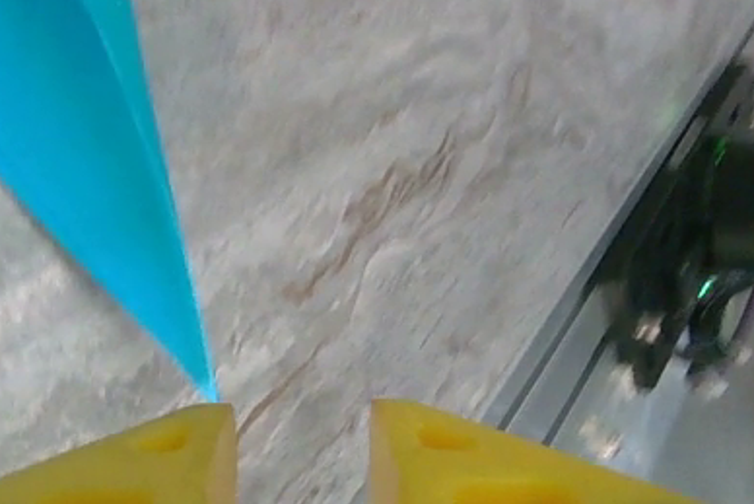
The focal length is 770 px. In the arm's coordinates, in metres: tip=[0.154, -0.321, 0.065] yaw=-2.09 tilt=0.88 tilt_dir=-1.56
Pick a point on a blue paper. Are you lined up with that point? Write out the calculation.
Blue paper: at (20, 55)
Spot straight below the gripper: (56, 342)
Offset right in the picture ≈ -0.006 m
Offset up in the picture ≈ 0.049 m
Picture right, in the arm's axes = (cos(yaw), sin(yaw)) = (cos(-2.09), sin(-2.09)) = (-0.496, -0.868)
Picture up, in the arm's axes = (-sin(yaw), cos(yaw)) = (0.868, -0.496)
Move = offset right * picture right + offset up * picture up = -0.006 * (-0.496, -0.868) + 0.049 * (0.868, -0.496) = (0.046, -0.019) m
Goal = tip + move = (0.154, -0.321) + (0.046, -0.019) = (0.200, -0.340) m
Length of the move = sqrt(0.046^2 + (-0.019)^2) = 0.050 m
Lined up (within 0.02 m)? 0.050 >= 0.02, so no
